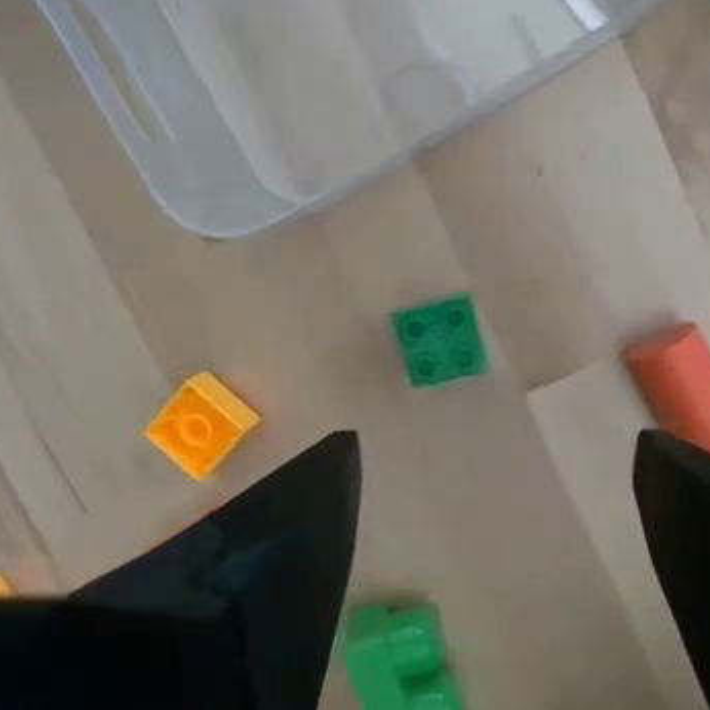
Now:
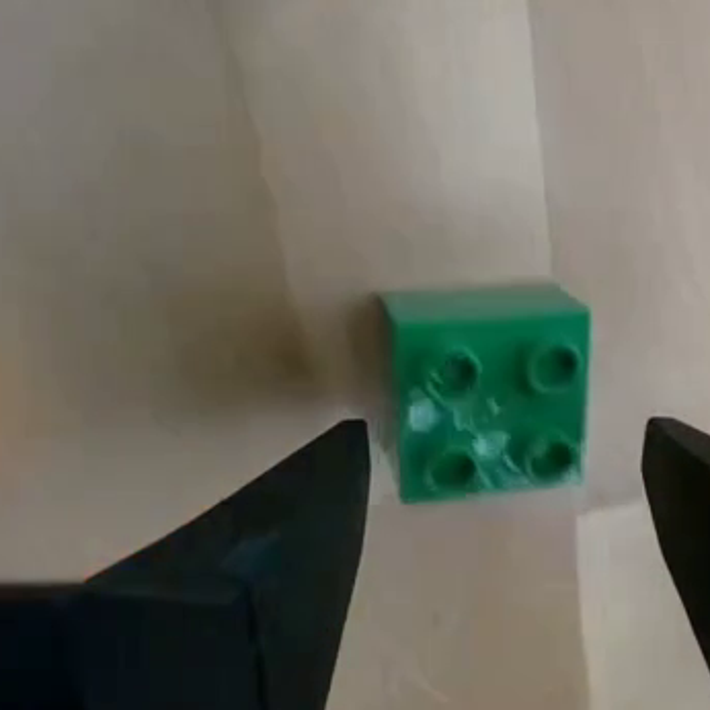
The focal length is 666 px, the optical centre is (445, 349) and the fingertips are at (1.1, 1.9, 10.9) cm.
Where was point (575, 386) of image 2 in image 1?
[467, 325]
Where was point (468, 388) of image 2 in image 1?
[422, 333]
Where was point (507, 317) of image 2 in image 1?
[435, 304]
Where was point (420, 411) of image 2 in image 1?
[406, 346]
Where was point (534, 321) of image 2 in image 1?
[445, 303]
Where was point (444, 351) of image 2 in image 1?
[409, 320]
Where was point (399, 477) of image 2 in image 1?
[409, 378]
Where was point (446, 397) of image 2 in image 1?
[414, 338]
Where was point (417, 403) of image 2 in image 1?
[404, 343]
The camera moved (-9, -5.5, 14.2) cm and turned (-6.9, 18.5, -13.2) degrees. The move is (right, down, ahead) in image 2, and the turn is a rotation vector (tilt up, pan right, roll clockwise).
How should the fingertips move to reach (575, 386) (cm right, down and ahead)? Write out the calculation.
Same point in image 1: (467, 325)
Lens distortion: small
Corrected for the turn = (467, 325) rotated by (6.9, -18.5, 13.2) degrees = (262, 222)
Shift in x = 262 − 575 = -313 px
Pixels from centre = 262 − 445 = -183 px
Depth = (focal length × move right − pixels from centre × move ahead) ÷ shift = (666 × (-9) − (-183) × 14.2) ÷ (-313) = (-5994 − (-2598.6)) ÷ (-313) = -3395.4 ÷ (-313) = 10.8 cm
Right of the camera = (x − centre x) × depth ÷ focal length = (575 − 445) × 10.8 ÷ 666 = 2.1 cm
Down from the camera = (y − centre y) × depth ÷ focal length = (386 − 349) × 10.8 ÷ 666 = 0.6 cm
Offset = (right, down, depth) − fingertips = (2.1, 0.6, 10.8) − (1.1, 1.9, 10.9) = (1.0, -1.3, -0.1) cm
Would the fingertips close on that exact spot? maybe
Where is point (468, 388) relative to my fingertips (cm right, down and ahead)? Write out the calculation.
Same point in image 1: (422, 333)
Lens distortion: small
Corrected for the turn = (422, 333) rotated by (6.9, -18.5, 13.2) degrees = (211, 217)
Shift in x = 211 − 468 = -257 px
Pixels from centre = 211 − 445 = -234 px
Depth = (focal length × move right − pixels from centre × move ahead) ÷ shift = (666 × (-9) − (-234) × 14.2) ÷ (-257) = (-5994 − (-3322.8)) ÷ (-257) = -2671.2 ÷ (-257) = 10.4 cm
Right of the camera = (x − centre x) × depth ÷ focal length = (468 − 445) × 10.4 ÷ 666 = 0.4 cm
Down from the camera = (y − centre y) × depth ÷ focal length = (388 − 349) × 10.4 ÷ 666 = 0.6 cm
Offset = (right, down, depth) − fingertips = (0.4, 0.6, 10.4) − (1.1, 1.9, 10.9) = (-0.7, -1.3, -0.5) cm
Would the fingertips close on that exact spot? maybe
